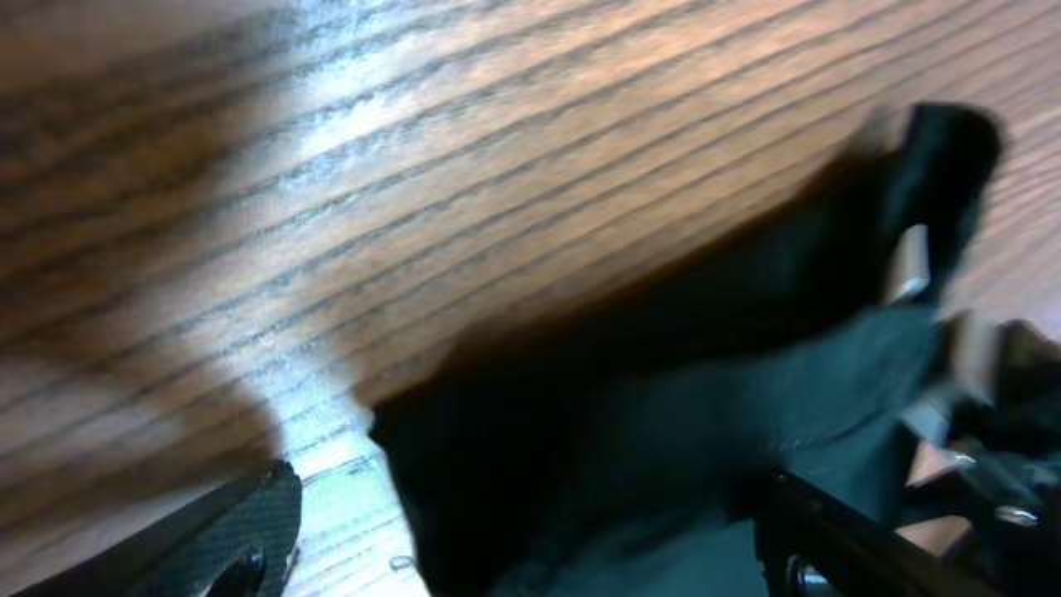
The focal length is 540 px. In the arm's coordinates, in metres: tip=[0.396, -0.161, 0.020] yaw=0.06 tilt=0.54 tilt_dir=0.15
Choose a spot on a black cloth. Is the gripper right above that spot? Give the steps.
Black cloth: pixel (581, 455)
Where the gripper would land: (464, 413)
Gap right in the image: about 0.024 m
Gap up in the image: about -0.013 m
Image right, in the arm's axes = (cos(yaw), sin(yaw)) = (cos(0.06), sin(0.06)) = (0.998, 0.060)
Image up, in the arm's axes = (-sin(yaw), cos(yaw)) = (-0.060, 0.998)
Move = gap right * image right + gap up * image up = 0.024 * (0.998, 0.060) + (-0.013) * (-0.060, 0.998) = (0.025, -0.012) m
New position = tip + move = (0.396, -0.161) + (0.025, -0.012) = (0.421, -0.173) m
Length of the move = sqrt(0.025^2 + (-0.012)^2) = 0.028 m
Lined up (within 0.02 m)? 0.028 >= 0.02, so no
